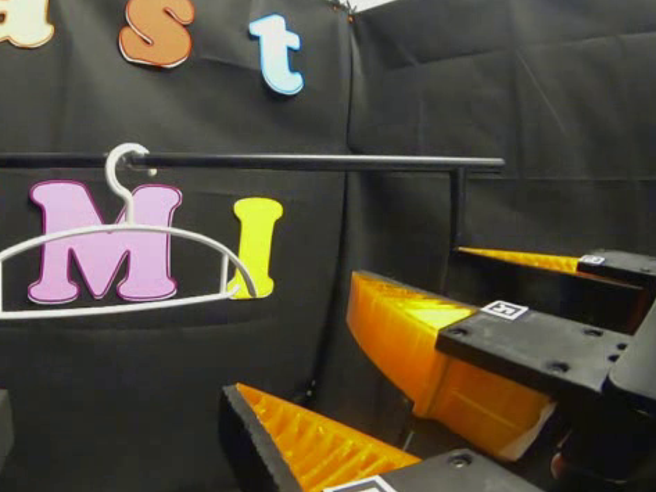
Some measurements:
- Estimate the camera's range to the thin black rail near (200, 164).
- 415 mm
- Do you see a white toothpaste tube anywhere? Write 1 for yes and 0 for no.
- 0
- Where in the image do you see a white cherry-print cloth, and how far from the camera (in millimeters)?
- no white cherry-print cloth in view
